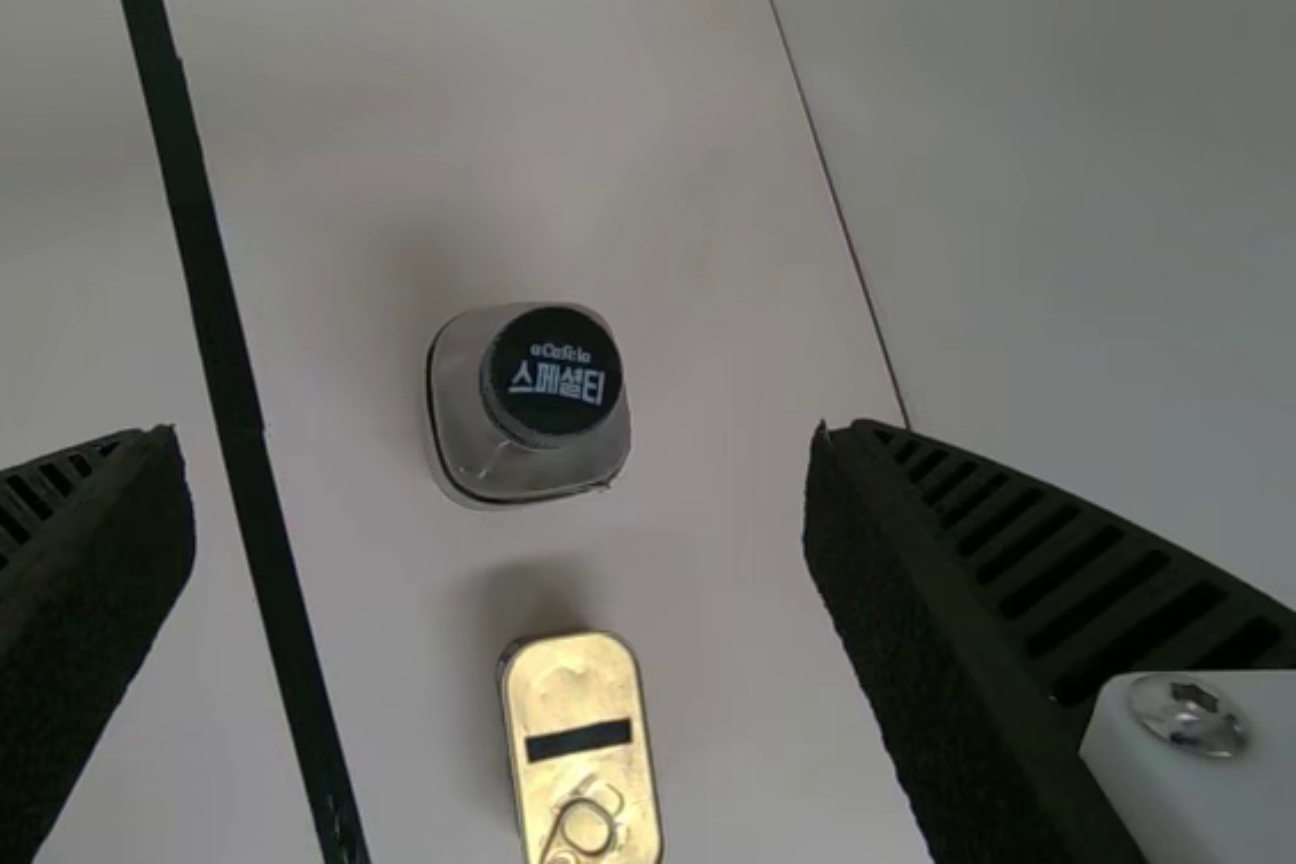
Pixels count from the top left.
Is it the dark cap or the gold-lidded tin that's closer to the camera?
The dark cap.
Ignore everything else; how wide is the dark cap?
0.041 m.
